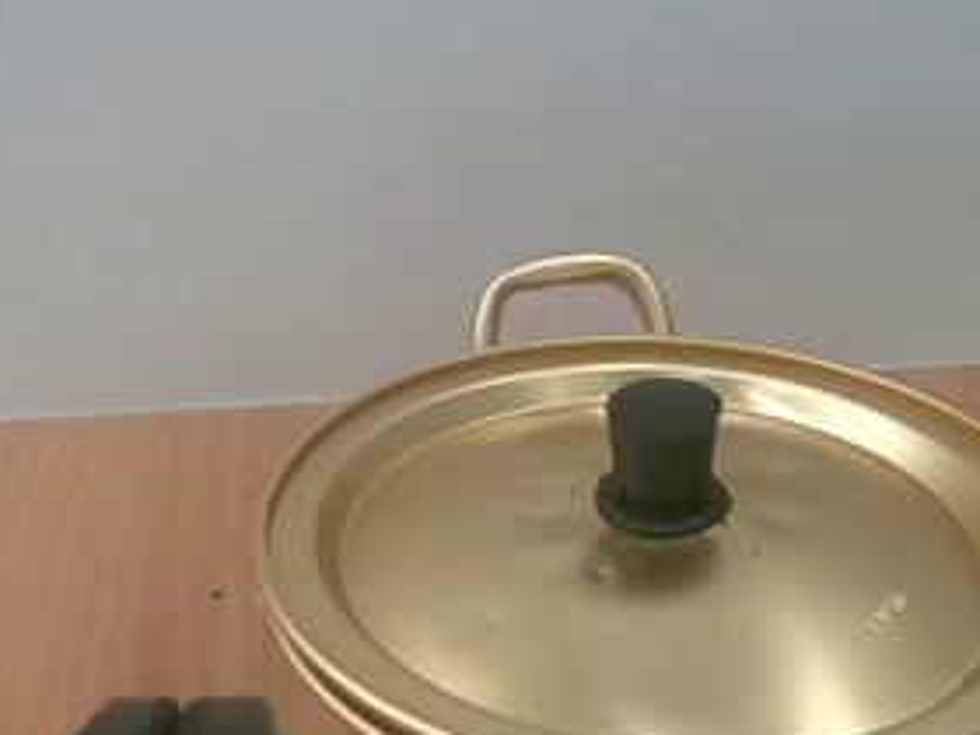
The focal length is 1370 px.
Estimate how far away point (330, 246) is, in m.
0.478
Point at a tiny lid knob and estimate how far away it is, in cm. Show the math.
Position in the image: (666, 456)
Opposite edges: (663, 379), (663, 540)
Apparent size = 540 - 379 = 161 px
True size ≈ 3.3 cm
Distance = focal length · true size / apparent size = 1370 · 3.3 / 161 = 28.1 cm
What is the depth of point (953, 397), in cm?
47.8
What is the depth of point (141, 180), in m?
0.465
